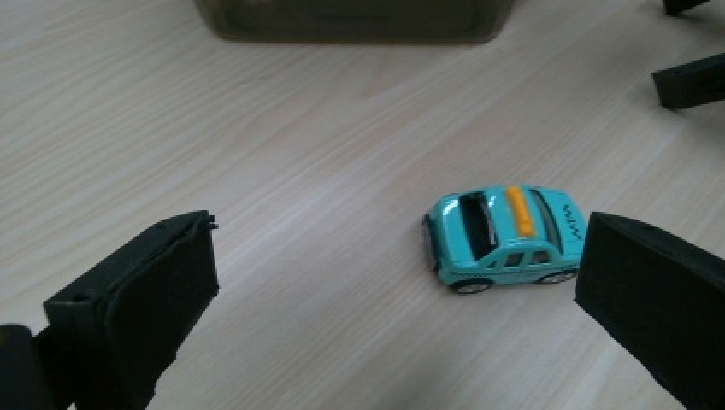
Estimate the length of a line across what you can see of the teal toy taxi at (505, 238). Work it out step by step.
Physical size ~ 3.7 cm
Edge pixels: (500, 187), (511, 282)
Size in pixels = sqrt((511 - 500)**2 + (282 - 187)**2) = 96 px
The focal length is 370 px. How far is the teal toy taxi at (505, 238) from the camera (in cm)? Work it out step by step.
Depth = focal length * physical size / size in pixels = 370 * 3.7 / 96 = 14.3 cm
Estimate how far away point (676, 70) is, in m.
0.191
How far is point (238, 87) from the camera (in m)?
0.219
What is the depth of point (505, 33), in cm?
24.2
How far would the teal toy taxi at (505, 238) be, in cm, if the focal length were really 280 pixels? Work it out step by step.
Depth = focal length * physical size / size in pixels = 280 * 3.7 / 96 = 10.8 cm
